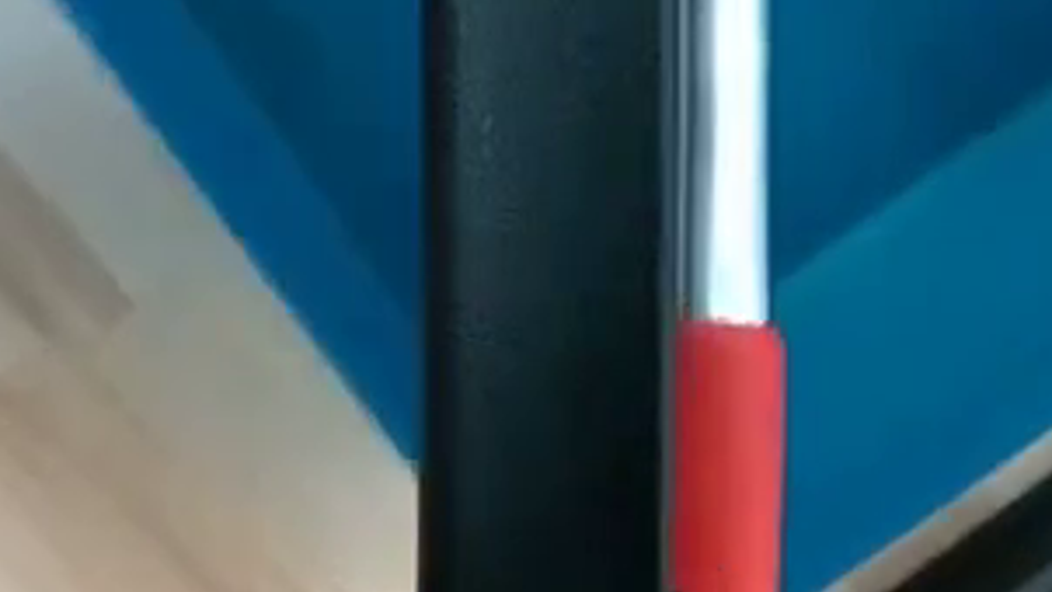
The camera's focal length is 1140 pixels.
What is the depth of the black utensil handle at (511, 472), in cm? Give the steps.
Actual size ≈ 1.8 cm
Edge pixels: (424, 472), (664, 474)
Size in pixels = √((664 - 424)² + (474 - 472)²) = 240 px
Distance = focal length · actual size / size in pixels = 1140 · 1.8 / 240 = 8.6 cm
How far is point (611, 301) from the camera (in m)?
0.083
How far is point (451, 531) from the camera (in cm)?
8.6
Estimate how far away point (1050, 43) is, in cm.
20.4
